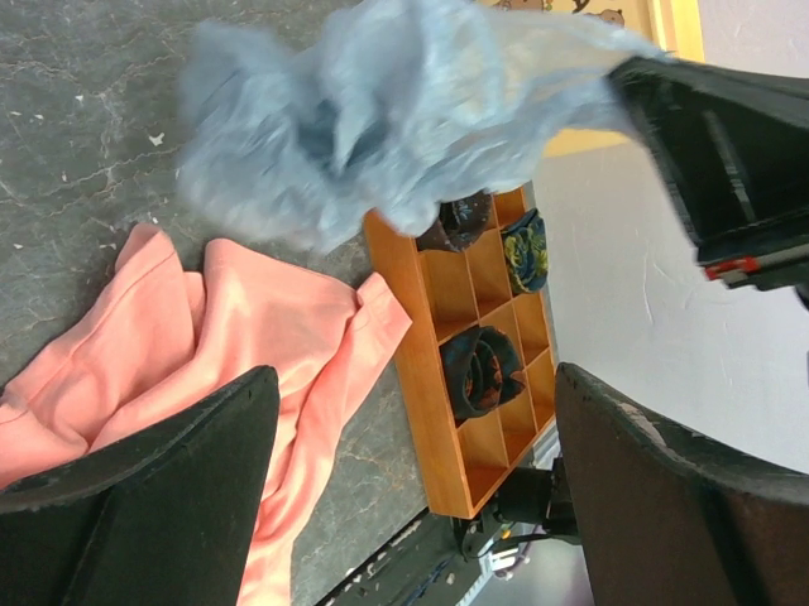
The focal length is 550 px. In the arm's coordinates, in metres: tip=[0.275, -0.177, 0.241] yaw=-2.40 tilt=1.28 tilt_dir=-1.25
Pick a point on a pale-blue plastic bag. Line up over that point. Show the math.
Pale-blue plastic bag: at (402, 119)
Where the gripper would land: (73, 390)
Offset right in the picture: about 0.031 m
Offset up in the picture: about 0.099 m
Picture right, in the arm's axes = (cos(yaw), sin(yaw)) = (cos(-2.40), sin(-2.40)) = (-0.737, -0.675)
Picture up, in the arm's axes = (-sin(yaw), cos(yaw)) = (0.675, -0.737)
Move = offset right * picture right + offset up * picture up = 0.031 * (-0.737, -0.675) + 0.099 * (0.675, -0.737) = (0.044, -0.094) m
New position = tip + move = (0.275, -0.177) + (0.044, -0.094) = (0.319, -0.271) m
Distance to move = sqrt(0.044^2 + (-0.094)^2) = 0.104 m
Lined up to begin with (within 0.02 m)? 0.104 >= 0.02, so no
